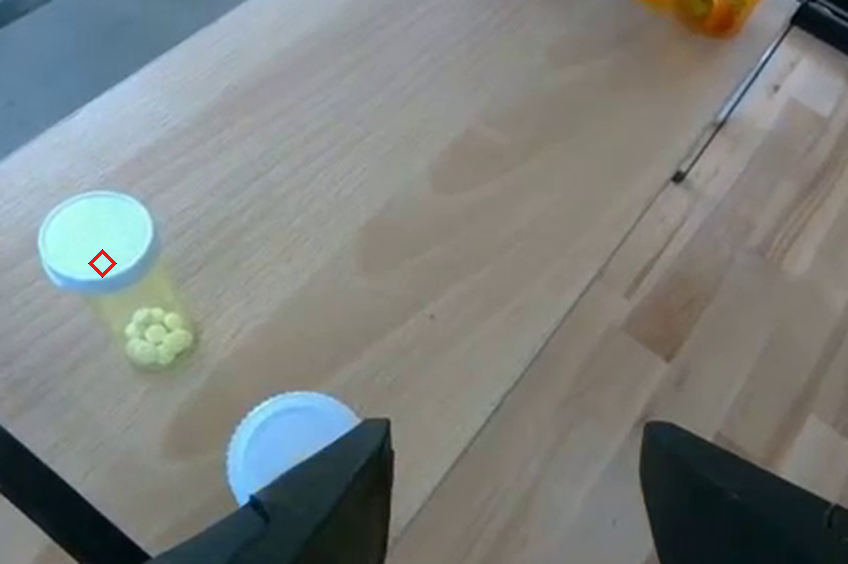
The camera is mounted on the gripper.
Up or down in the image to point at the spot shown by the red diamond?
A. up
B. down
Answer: A
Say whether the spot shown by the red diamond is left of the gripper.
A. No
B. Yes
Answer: B
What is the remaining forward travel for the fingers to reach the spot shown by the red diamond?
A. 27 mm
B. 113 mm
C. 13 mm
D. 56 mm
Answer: D
